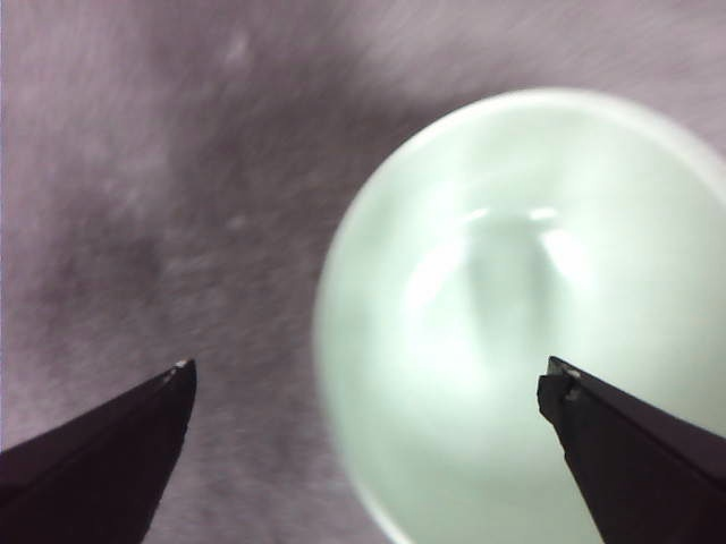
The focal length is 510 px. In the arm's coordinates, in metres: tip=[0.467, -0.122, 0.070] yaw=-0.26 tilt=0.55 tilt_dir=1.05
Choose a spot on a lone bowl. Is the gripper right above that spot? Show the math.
Lone bowl: at (533, 319)
Where the gripper would land: (351, 372)
Gap right in the image ≈ 0.075 m
Gap up in the image ≈ 0.020 m
Image right, in the arm's axes = (cos(yaw), sin(yaw)) = (cos(-0.26), sin(-0.26)) = (0.966, -0.257)
Image up, in the arm's axes = (-sin(yaw), cos(yaw)) = (0.257, 0.966)
Move = gap right × image right + gap up × image up = 0.075 × (0.966, -0.257) + 0.020 × (0.257, 0.966) = (0.078, 0.000) m
Goal = tip + move = (0.467, -0.122) + (0.078, 0.000) = (0.545, -0.122) m
Distance to move = √(0.078² + 0.000²) = 0.078 m
Lined up (within 0.02 m)? 0.078 ≥ 0.02, so no
